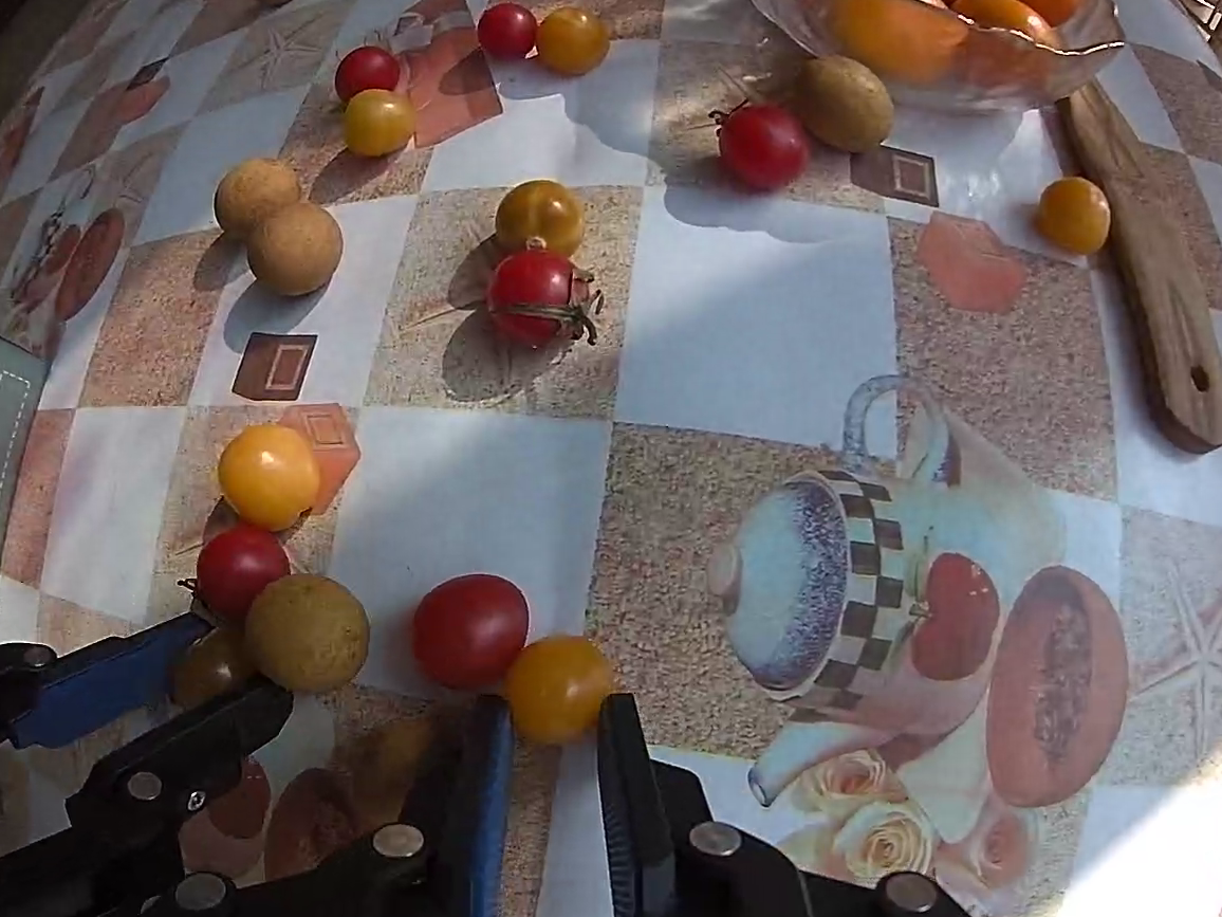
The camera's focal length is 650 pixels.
Operator: Give your best guess for how wide the orange-yellow tomato seen at [557, 682] is. Give it in inches.
Robot: 0.8 in
Operator: How far is the yellow tomato seen at [545, 209] from where the picture was taken in inches?
Robot: 5.1 in
Operator: In terms of distance to the camera, which is greater: the orange-yellow tomato seen at [557, 682] or the brown fruit seen at [293, 248]?
Robot: the brown fruit
